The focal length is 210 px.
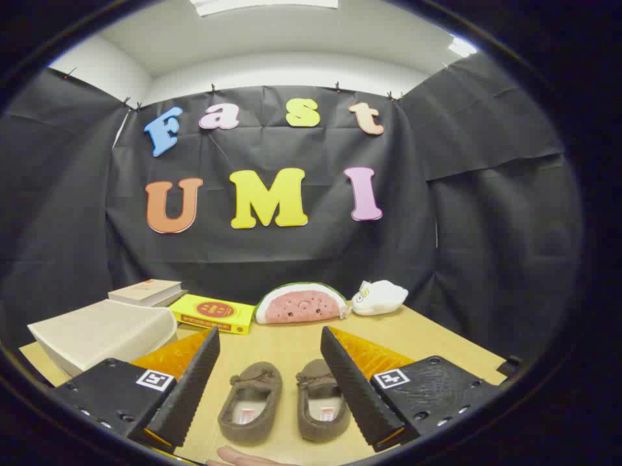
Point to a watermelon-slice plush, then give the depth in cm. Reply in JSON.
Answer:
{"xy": [300, 303], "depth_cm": 61.0}

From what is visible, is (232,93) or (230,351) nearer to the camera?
(230,351)

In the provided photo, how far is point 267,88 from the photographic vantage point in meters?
1.01

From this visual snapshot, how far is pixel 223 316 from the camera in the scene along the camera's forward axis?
540 mm

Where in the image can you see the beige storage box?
(105, 333)

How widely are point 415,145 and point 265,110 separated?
919 millimetres

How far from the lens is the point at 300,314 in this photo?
60.3 centimetres

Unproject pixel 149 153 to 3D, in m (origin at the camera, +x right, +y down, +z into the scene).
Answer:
(-0.970, -0.592, 0.909)

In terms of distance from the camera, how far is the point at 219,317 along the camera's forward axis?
1.733 feet

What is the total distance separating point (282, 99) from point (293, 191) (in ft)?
2.33

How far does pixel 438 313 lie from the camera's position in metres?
0.91

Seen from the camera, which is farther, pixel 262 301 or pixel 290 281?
pixel 290 281

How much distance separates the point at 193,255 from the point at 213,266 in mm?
120

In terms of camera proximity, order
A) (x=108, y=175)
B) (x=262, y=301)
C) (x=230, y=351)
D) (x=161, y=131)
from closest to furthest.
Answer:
(x=230, y=351) < (x=262, y=301) < (x=108, y=175) < (x=161, y=131)

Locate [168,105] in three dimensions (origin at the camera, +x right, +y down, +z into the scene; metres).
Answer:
(-0.960, -1.082, 0.945)

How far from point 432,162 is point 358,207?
560 mm

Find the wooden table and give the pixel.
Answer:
(438, 343)

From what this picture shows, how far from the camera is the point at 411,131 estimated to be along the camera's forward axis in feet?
3.45

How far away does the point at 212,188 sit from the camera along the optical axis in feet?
3.07

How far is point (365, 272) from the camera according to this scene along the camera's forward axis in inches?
38.73

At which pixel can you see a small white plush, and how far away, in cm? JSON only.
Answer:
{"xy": [379, 297], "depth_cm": 63.6}

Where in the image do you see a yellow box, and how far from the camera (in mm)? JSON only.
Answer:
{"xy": [212, 313], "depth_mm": 544}
